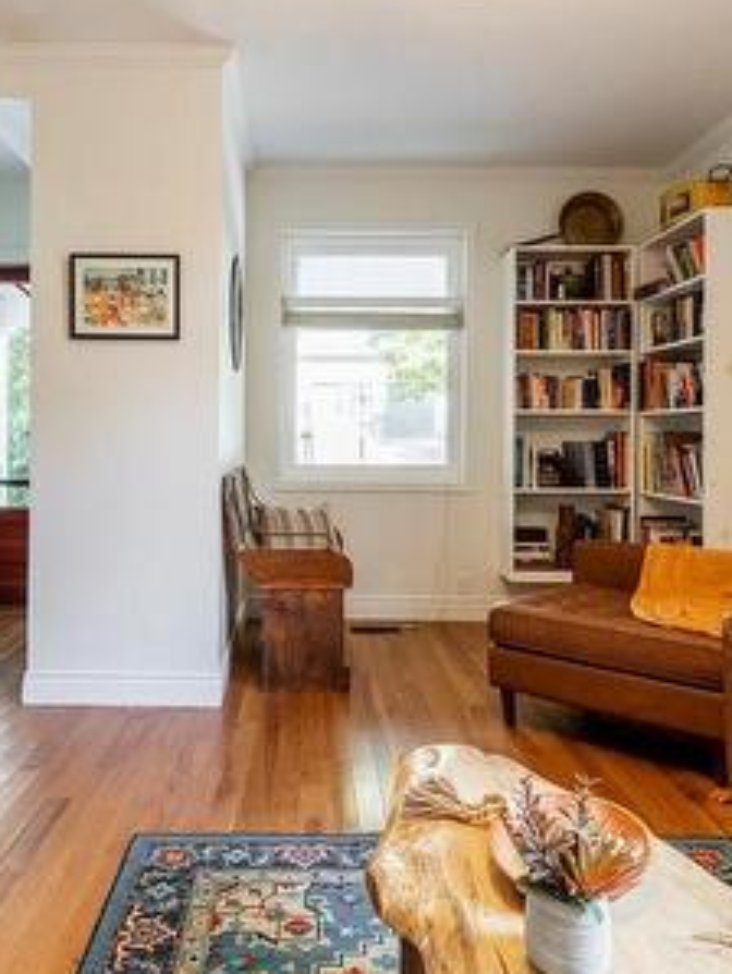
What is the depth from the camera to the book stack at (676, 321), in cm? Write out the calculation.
Edge pixels: (641, 329), (703, 311)
Real size parallel to the image plane: about 32.7 cm
Apparent size = sqrt((703 - 641)^2 + (329 - 311)^2) = 65 px
Focal length: about 820 px
Depth = focal length * real size / apparent size = 820 * 32.7 / 65 = 412.5 cm
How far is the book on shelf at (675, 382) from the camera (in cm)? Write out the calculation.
Edge pixels: (639, 385), (703, 385)
Real size parallel to the image plane: about 32.0 cm
Apparent size = 703 - 639 = 64 px
Depth = focal length * real size / apparent size = 820 * 32.0 / 64 = 410.0 cm
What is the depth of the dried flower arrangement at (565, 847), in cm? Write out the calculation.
Edge pixels: (503, 838), (650, 838)
Real size parallel to the image plane: about 18.3 cm
Apparent size = 650 - 503 = 147 px
Depth = focal length * real size / apparent size = 820 * 18.3 / 147 = 102.1 cm
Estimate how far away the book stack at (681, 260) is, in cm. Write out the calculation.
Edge pixels: (683, 237), (683, 281)
Real size parallel to the image plane: about 21.1 cm
Apparent size = 281 - 237 = 44 px
Depth = focal length * real size / apparent size = 820 * 21.1 / 44 = 393.2 cm
